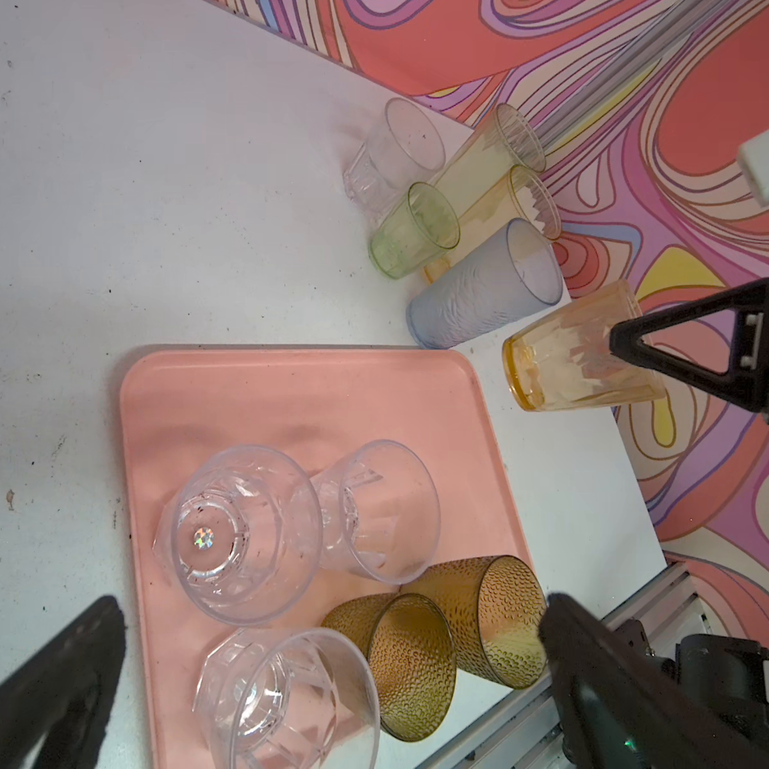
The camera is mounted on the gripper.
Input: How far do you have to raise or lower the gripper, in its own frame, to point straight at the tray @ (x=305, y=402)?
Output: The gripper should go 9.7 cm down.
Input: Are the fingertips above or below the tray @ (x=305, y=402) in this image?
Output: The fingertips appear below the tray @ (x=305, y=402) in the image.
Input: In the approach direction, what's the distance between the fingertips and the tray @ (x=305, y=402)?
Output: 25.9 cm ahead.
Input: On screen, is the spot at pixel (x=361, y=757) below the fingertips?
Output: Yes.
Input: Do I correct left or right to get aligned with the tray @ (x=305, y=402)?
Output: Going by the photo, left.
